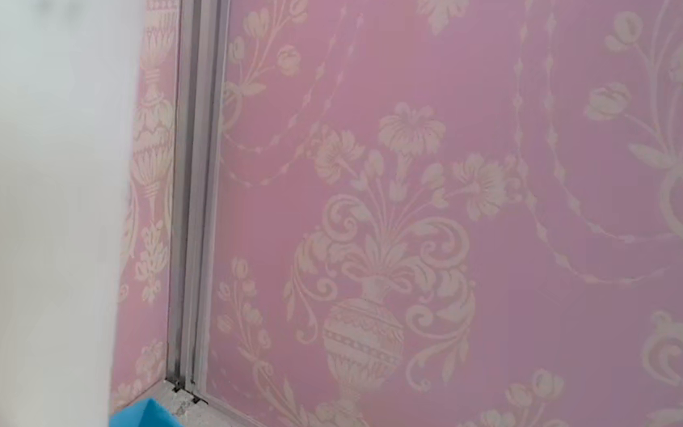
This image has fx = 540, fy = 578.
1. Estimate how far from the lens the surface at (197, 234) is.
58.2 cm
2. Could you estimate how far the surface at (670, 381) is from the camera?
47.2 cm
3. What's the as-the-crow-flies distance from the surface at (197, 234) to the surface at (487, 90)?
29.3 cm
4. From this vantage point, how far off is the surface at (487, 90)?
46.9 cm
5. Guess how far the surface at (287, 344) is from the lens.
59.6 cm
6. Let me know the depth of the surface at (546, 119).
46.0 cm
7. how far away is the surface at (287, 344) from the surface at (200, 47)
29.7 cm
